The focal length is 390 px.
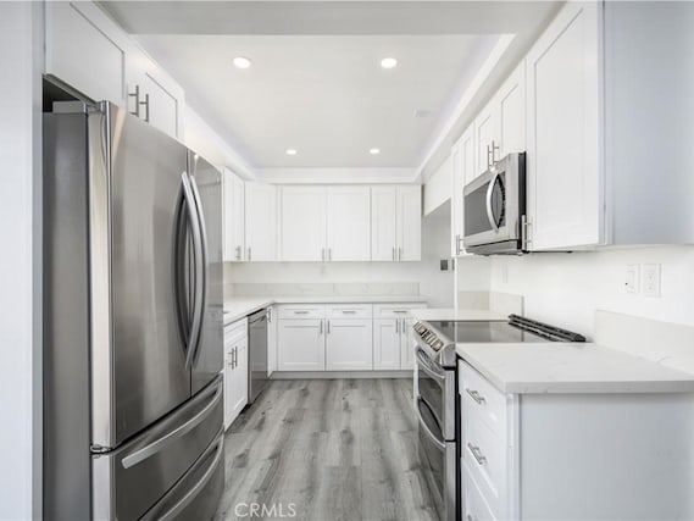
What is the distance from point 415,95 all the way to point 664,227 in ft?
5.79

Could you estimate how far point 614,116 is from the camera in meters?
1.17

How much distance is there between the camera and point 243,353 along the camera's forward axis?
322cm

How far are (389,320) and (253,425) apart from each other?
1818mm

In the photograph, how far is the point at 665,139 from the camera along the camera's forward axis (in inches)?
45.8

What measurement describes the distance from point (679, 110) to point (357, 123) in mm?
2186

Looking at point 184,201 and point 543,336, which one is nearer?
point 184,201

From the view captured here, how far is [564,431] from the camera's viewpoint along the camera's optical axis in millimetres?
1133

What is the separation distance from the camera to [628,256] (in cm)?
145

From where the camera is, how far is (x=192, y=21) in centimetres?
152

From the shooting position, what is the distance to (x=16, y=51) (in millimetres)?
1161

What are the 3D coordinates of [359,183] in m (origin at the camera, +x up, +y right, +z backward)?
(0.90, 0.15, -4.52)

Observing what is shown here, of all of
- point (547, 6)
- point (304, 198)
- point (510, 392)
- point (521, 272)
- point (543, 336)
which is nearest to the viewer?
point (510, 392)

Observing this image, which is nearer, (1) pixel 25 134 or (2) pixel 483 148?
(1) pixel 25 134

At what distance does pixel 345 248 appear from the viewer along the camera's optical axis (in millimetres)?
4551

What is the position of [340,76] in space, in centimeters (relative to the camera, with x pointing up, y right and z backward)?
(108, -3, -227)

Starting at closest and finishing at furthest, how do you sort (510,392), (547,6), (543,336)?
(510,392)
(547,6)
(543,336)

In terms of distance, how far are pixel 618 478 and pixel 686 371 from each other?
1.29 feet

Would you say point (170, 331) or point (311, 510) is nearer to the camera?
point (170, 331)

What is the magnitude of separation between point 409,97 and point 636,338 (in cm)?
191

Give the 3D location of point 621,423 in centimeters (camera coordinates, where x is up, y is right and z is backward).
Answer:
(-49, 83, -113)

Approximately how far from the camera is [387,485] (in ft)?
7.17

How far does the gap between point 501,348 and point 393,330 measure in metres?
2.72
